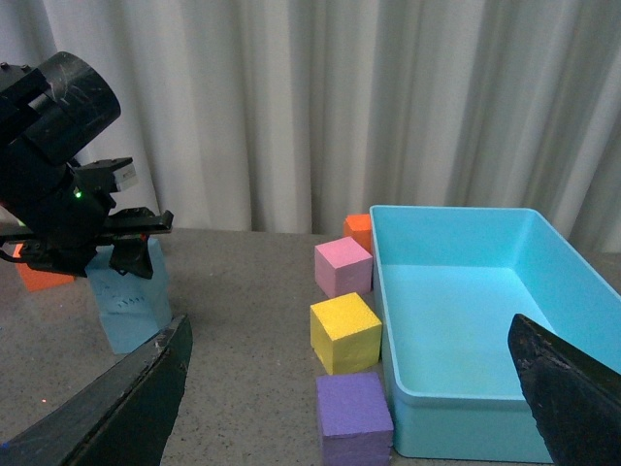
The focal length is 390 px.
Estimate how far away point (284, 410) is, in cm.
39.2
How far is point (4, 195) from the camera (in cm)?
29.2
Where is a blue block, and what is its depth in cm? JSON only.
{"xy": [132, 303], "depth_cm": 41.0}
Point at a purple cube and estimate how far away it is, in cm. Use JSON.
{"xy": [354, 421], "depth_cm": 31.7}
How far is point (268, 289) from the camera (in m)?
0.56
